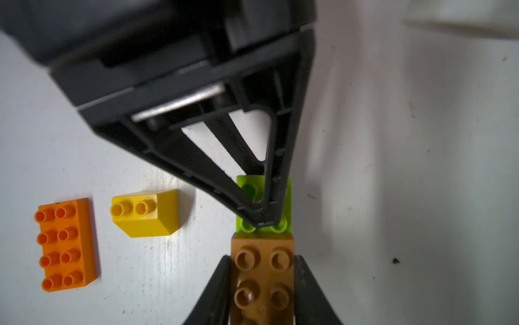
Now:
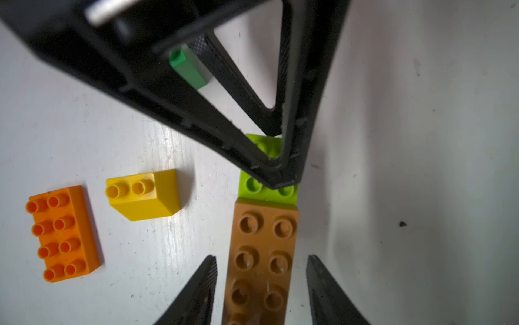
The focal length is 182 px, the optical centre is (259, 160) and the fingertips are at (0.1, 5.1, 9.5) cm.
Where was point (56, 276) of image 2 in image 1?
[53, 285]
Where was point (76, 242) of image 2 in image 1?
[77, 253]
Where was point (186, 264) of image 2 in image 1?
[179, 283]
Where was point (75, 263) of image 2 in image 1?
[73, 274]
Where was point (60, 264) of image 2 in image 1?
[59, 274]
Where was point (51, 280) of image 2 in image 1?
[48, 289]
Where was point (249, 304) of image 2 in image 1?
out of view
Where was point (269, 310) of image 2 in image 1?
out of view
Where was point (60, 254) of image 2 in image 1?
[60, 264]
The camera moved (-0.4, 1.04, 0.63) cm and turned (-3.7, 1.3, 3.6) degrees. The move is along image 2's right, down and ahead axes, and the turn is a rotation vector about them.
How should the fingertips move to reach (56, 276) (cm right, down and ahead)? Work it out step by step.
In image 1: (53, 285)
Lens distortion: small
Corrected for the turn = (53, 285) rotated by (3.7, -1.3, -3.6) degrees = (61, 284)
Disparity in y = 284 − 276 = 8 px, too small to triangulate
Estimated depth ≈ 13.4 cm
Right of the camera ≈ -15.0 cm
Down from the camera ≈ 7.9 cm
From the fingertips = (right, down, depth) − fingertips = (-15.0, 7.9, 13.4) − (0.1, 5.1, 9.5) = (-15.1, 2.8, 3.9) cm
Between the fingers? no
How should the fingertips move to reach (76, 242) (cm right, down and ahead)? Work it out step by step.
In image 1: (77, 253)
Lens distortion: small
Corrected for the turn = (77, 253) rotated by (3.7, -1.3, -3.6) degrees = (81, 252)
Disparity in y = 252 − 242 = 10 px
Pixels from centre = 252 − 160 = 92 px
Depth = (focal length × move down − pixels from centre × move ahead) / disparity = (182 × 1.04 − 92 × 0.63) / 10 = (189.28 − 57.96) / 10 = 131.32 / 10 = 13.1 cm
Right of the camera ≈ -13.2 cm
Down from the camera ≈ 5.5 cm
From the fingertips = (right, down, depth) − fingertips = (-13.2, 5.5, 13.1) − (0.1, 5.1, 9.5) = (-13.3, 0.4, 3.6) cm
Between the fingers? no
